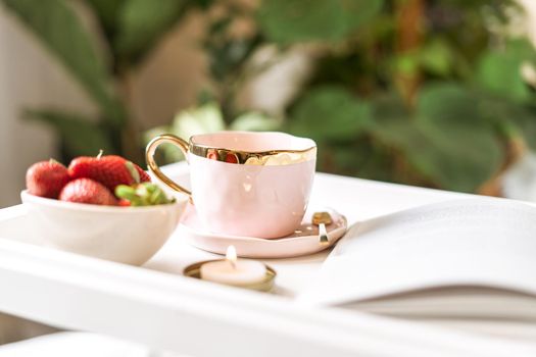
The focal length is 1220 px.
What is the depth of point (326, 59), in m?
2.166
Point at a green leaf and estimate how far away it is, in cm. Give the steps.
Position in the image: (444, 138)
Opposite edges: (376, 110), (499, 166)
Span in pixels = √((499 - 376)² + (166 - 110)²) = 135 px
Real span ≈ 18.3 cm
Depth = focal length · real span / span in pixels = 1220 · 18.3 / 135 = 165.4 cm
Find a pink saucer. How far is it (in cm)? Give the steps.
Position in the image: (260, 244)
Opposite edges: (181, 236), (338, 238)
Span in pixels = √((338 - 181)² + (238 - 236)²) = 157 px
Real span ≈ 10.7 cm
Depth = focal length · real span / span in pixels = 1220 · 10.7 / 157 = 83.1 cm
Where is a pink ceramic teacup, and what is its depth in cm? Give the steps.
Position in the image: (246, 181)
Opposite edges: (148, 162), (309, 191)
Span in pixels = √((309 - 148)² + (191 - 162)²) = 164 px
Real span ≈ 11.2 cm
Depth = focal length · real span / span in pixels = 1220 · 11.2 / 164 = 83.3 cm
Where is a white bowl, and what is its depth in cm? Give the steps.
Position in the image: (104, 227)
Opposite edges: (33, 219), (172, 232)
Span in pixels = √((172 - 33)² + (232 - 219)²) = 140 px
Real span ≈ 8.9 cm
Depth = focal length · real span / span in pixels = 1220 · 8.9 / 140 = 77.6 cm
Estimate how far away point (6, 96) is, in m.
1.923
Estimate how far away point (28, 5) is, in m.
1.791
